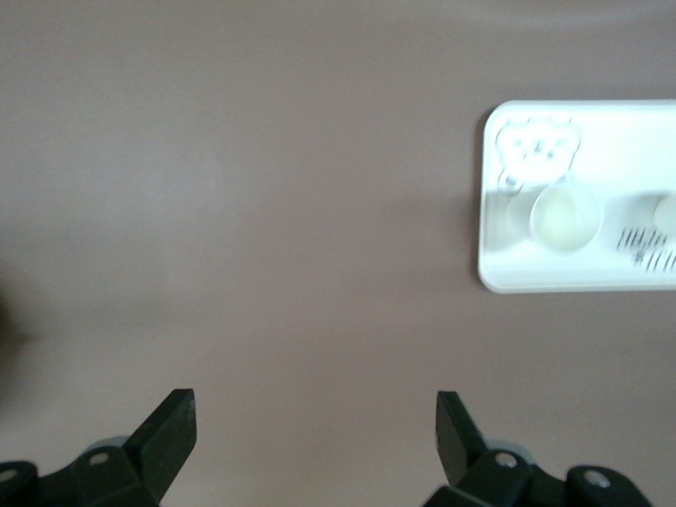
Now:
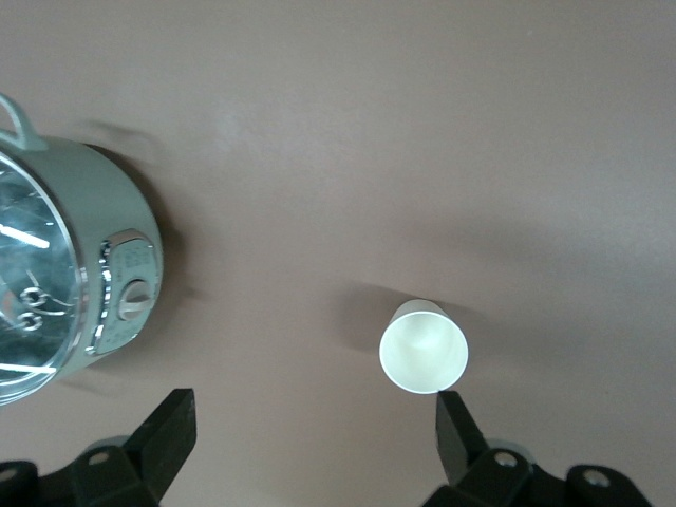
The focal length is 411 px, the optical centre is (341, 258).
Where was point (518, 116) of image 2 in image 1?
[237, 101]
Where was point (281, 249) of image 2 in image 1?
[87, 273]
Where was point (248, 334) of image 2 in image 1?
[88, 357]
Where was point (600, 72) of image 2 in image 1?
[287, 47]
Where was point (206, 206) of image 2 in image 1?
[6, 257]
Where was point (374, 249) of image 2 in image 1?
[165, 247]
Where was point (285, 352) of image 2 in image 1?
[126, 361]
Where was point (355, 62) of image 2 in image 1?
[88, 96]
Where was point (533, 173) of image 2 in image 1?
[268, 142]
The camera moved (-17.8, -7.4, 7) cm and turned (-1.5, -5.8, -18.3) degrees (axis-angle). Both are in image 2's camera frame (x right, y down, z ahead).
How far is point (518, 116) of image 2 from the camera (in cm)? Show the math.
Match in image 1: (237, 101)
Lens distortion: small
Corrected for the turn = (237, 101) rotated by (1.5, 5.8, 18.3) degrees = (334, 73)
Shift in x = 334 − 518 = -184 px
Pixels from centre = 334 − 341 = -7 px
Depth = (focal length × move right − pixels from centre × move ahead) / shift = (411 × (-17.8) − (-7) × 7) / (-184) = (-7315.8 − (-49)) / (-184) = -7266.8 / (-184) = 39.5 cm
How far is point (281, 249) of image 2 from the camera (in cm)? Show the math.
Match in image 1: (87, 273)
Lens distortion: small
Corrected for the turn = (87, 273) rotated by (1.5, 5.8, 18.3) degrees = (149, 192)
Shift in x = 149 − 281 = -132 px
Pixels from centre = 149 − 341 = -192 px
Depth = (focal length × move right − pixels from centre × move ahead) / shift = (411 × (-17.8) − (-192) × 7) / (-132) = (-7315.8 − (-1344)) / (-132) = -5971.8 / (-132) = 45.2 cm
